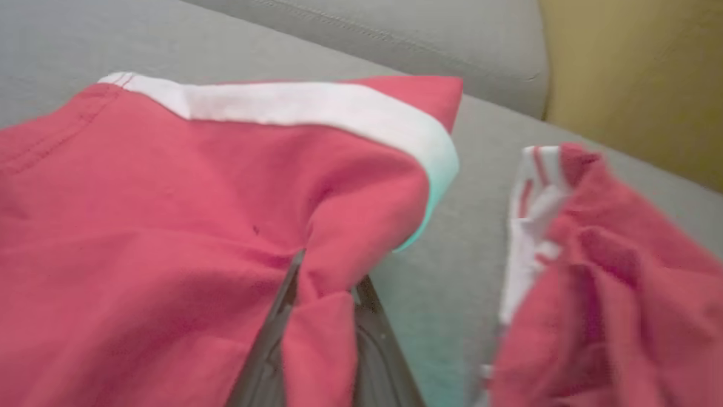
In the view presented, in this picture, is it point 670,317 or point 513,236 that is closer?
point 670,317

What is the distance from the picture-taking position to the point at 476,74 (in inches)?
19.07

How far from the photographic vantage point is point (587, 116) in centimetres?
45.8

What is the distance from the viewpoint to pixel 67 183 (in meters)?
0.135

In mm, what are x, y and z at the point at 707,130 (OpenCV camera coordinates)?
(343, -72, 391)

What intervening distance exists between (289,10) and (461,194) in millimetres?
391

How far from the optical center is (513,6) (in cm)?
64.3

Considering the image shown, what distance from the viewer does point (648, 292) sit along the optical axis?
126 mm

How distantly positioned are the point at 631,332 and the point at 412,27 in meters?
0.455

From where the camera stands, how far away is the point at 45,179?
135 mm

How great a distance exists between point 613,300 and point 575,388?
32 millimetres

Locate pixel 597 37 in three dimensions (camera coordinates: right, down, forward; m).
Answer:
(0.283, -0.200, 0.477)

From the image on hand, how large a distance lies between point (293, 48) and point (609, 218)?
26.1cm

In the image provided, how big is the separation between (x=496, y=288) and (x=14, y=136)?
23.6 centimetres

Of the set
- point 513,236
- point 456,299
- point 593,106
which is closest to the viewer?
point 456,299

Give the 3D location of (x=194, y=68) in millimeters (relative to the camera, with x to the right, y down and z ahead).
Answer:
(-117, -95, 251)

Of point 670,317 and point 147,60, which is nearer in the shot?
point 670,317

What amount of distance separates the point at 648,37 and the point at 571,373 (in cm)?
40.5

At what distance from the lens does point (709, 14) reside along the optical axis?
1.133ft

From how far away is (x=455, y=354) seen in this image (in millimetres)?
147

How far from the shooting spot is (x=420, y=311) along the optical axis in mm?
156

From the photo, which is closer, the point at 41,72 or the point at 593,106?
the point at 41,72

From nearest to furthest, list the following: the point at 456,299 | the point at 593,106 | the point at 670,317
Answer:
the point at 670,317 → the point at 456,299 → the point at 593,106
